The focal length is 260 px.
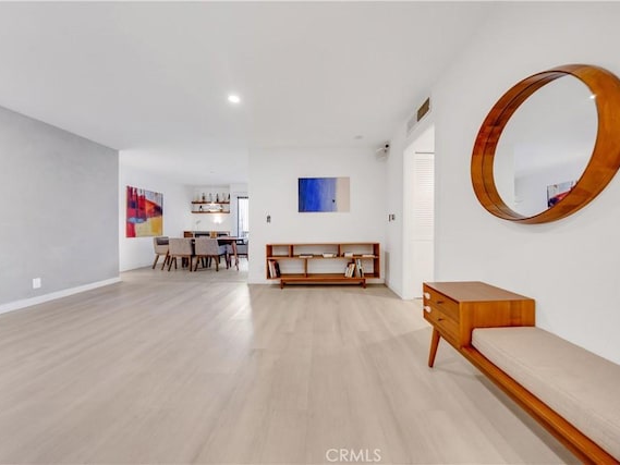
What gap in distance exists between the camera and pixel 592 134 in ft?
3.35

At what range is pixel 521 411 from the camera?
4.44 ft

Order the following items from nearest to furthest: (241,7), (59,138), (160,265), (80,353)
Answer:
(241,7) → (80,353) → (59,138) → (160,265)

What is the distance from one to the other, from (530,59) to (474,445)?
2034 mm

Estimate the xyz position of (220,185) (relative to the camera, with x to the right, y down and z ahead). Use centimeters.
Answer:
(-313, -168, 939)

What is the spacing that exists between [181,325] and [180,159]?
13.5 feet

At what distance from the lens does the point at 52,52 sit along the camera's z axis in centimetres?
226

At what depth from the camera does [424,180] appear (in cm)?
357

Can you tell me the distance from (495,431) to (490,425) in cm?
4

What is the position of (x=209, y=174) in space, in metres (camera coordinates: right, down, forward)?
(-2.75, -1.61, 7.34)

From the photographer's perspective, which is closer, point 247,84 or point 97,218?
point 247,84

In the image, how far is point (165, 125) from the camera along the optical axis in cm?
379

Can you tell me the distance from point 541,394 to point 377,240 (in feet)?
12.3

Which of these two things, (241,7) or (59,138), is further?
(59,138)

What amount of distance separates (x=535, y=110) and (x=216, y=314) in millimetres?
3383

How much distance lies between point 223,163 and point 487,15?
5366 millimetres

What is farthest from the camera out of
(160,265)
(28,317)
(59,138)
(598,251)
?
(160,265)

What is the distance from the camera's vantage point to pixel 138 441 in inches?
50.4

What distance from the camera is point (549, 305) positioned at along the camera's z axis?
1.27 metres

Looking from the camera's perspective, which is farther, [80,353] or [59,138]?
[59,138]

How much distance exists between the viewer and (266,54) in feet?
7.13

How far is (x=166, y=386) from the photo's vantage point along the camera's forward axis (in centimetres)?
172

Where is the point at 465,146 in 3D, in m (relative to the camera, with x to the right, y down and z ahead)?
(1.24, -0.68, 1.97)
